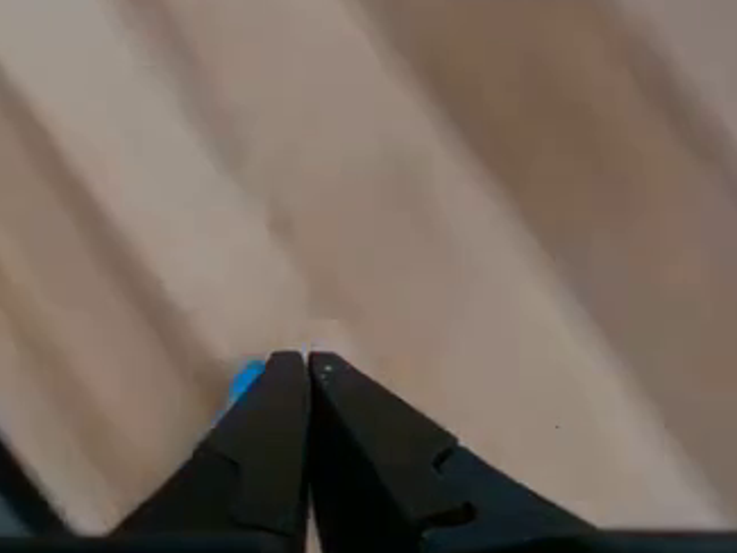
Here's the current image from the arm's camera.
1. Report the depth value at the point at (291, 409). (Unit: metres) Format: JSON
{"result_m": 0.084}
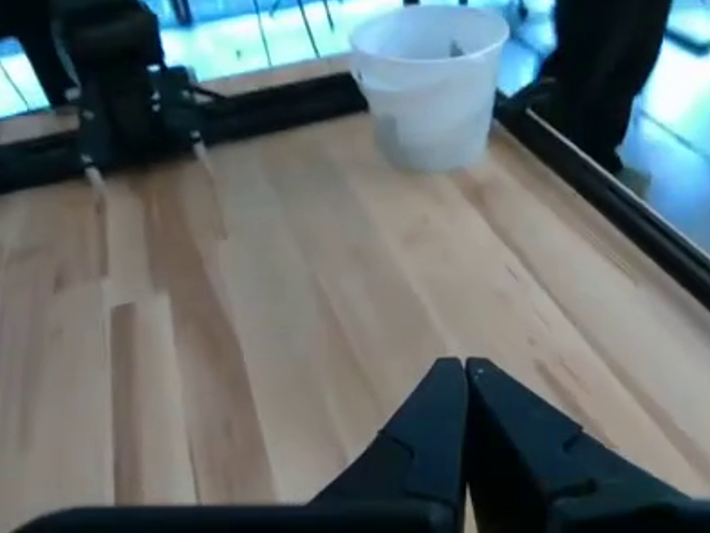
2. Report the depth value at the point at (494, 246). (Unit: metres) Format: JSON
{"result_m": 0.476}
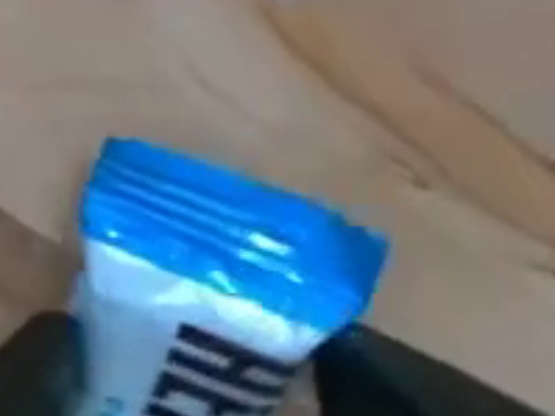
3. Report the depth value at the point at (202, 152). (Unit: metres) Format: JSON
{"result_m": 0.097}
